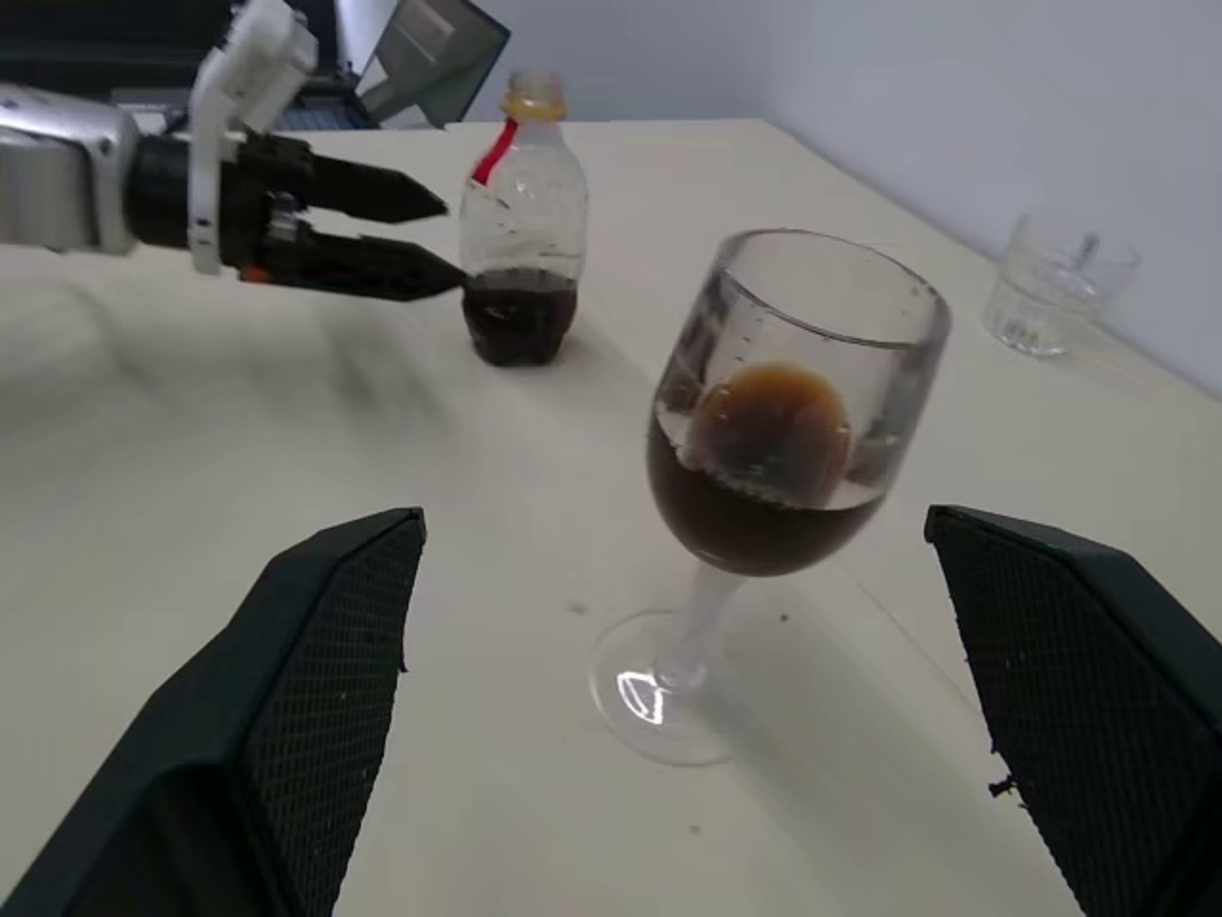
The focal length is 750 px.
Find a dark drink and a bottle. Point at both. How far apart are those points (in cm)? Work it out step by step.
Dark drink: at (520, 310), depth ≈ 39.1 cm
Bottle: at (524, 199), depth ≈ 35.7 cm
Gap across the image ≈ 4.7 cm
Depth gap = 39.1 − 35.7 = 3.4 cm
Total distance = √(gap across the image² + depth gap²) = √(4.7² + 3.4²) = 5.8 cm
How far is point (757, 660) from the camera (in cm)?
29.9
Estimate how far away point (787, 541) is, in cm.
18.9
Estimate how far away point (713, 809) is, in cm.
25.1
